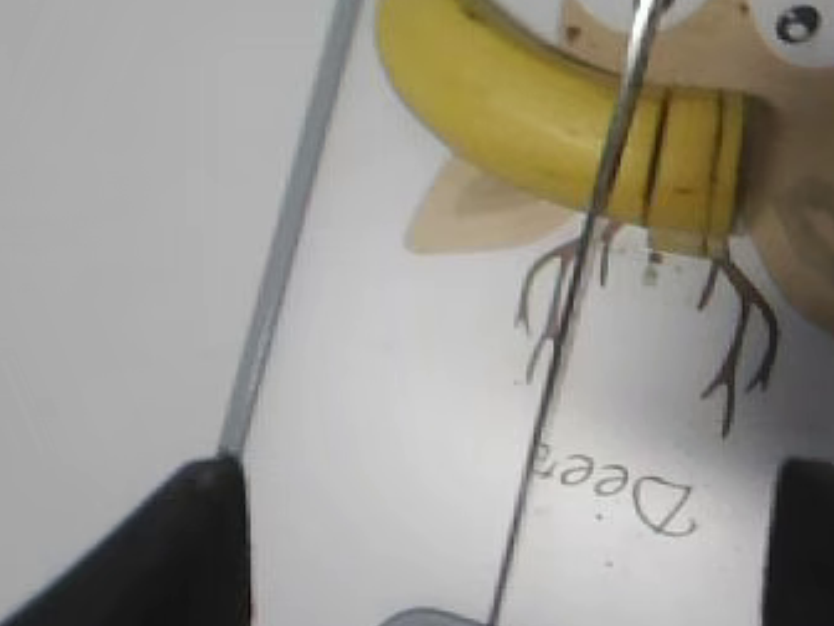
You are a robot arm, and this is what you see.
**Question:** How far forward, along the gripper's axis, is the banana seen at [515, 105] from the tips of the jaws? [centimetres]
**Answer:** 18.7 centimeters

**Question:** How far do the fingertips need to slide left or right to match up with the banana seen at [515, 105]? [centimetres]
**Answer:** Right 0.5 centimeters

